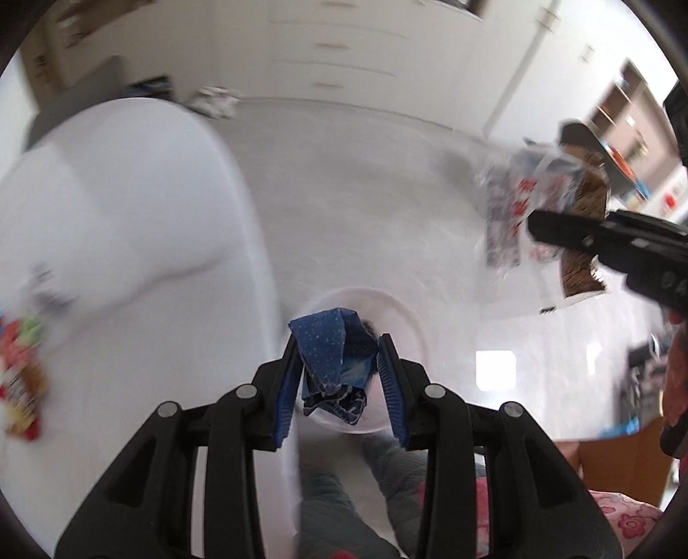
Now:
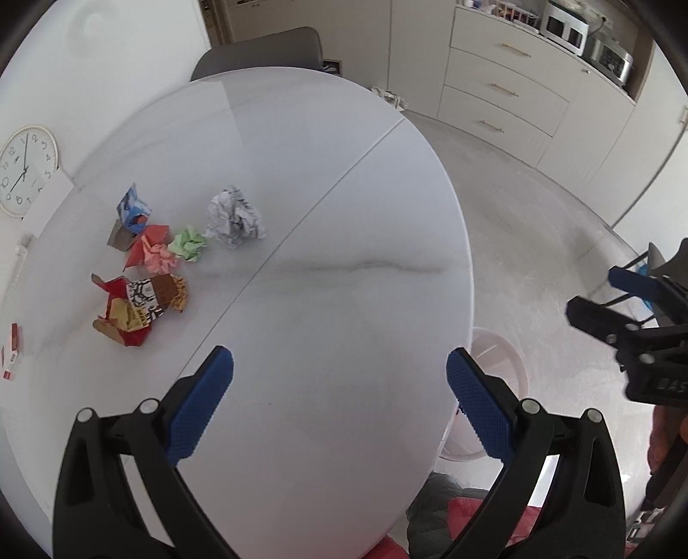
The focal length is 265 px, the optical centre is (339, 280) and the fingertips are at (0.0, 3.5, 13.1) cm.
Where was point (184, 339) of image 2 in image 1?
[67, 415]
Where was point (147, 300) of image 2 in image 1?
[21, 394]
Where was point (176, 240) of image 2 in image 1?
[22, 332]
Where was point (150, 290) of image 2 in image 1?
[20, 385]
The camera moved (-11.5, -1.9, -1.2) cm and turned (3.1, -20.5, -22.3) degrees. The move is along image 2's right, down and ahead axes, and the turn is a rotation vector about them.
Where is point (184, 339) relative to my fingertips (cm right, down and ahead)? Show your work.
In image 1: (67, 415)
Lens distortion: too large to triangulate
Depth by eye ≈ 23.2 cm
Right of the camera ≈ -15.8 cm
Down from the camera ≈ 6.0 cm
Offset = (right, down, depth) - fingertips = (-15.8, 6.0, 23.2) - (0.0, 3.5, 13.1) = (-15.8, 2.5, 10.1) cm
Between the fingers? no
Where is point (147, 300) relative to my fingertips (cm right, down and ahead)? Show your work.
In image 1: (21, 394)
Lens distortion: too large to triangulate
Depth by eye ≈ 21.1 cm
Right of the camera ≈ -18.9 cm
Down from the camera ≈ 2.0 cm
Offset = (right, down, depth) - fingertips = (-18.9, 2.0, 21.1) - (0.0, 3.5, 13.1) = (-18.9, -1.5, 8.0) cm
Between the fingers? no
